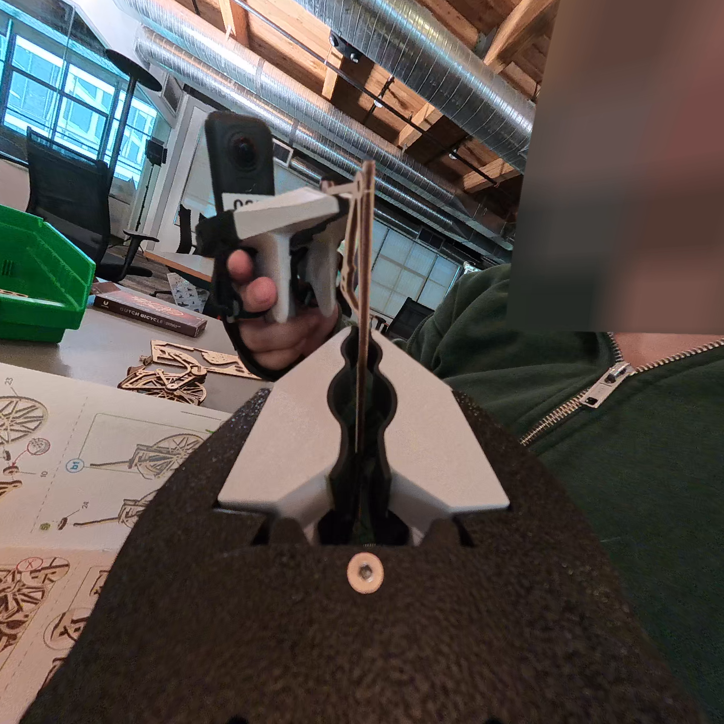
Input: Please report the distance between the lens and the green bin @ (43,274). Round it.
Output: 42 cm
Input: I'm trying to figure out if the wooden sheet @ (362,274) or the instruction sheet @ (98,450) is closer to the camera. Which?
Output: the wooden sheet
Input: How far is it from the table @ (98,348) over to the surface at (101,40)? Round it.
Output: 556 cm
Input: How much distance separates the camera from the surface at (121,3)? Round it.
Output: 341 cm
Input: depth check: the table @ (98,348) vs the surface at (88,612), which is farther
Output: the table @ (98,348)
